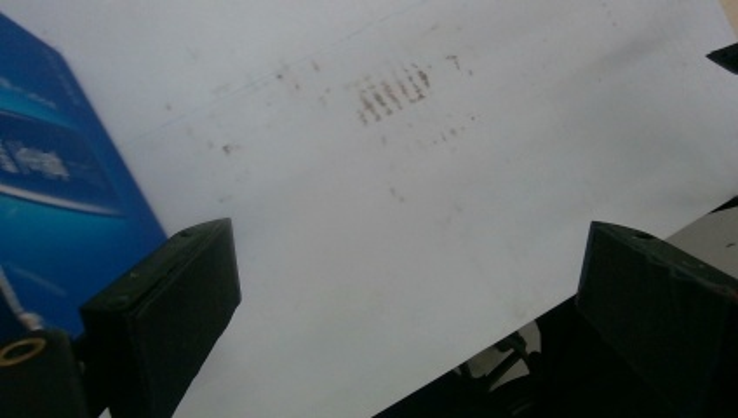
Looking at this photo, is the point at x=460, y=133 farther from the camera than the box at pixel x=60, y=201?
yes
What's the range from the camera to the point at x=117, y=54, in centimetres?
30.5 cm
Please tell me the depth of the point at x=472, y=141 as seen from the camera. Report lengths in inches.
13.3 in
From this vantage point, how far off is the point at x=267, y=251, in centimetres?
31.5 cm
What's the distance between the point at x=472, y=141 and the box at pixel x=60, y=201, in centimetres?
29.8 cm
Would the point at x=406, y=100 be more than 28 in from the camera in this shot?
no
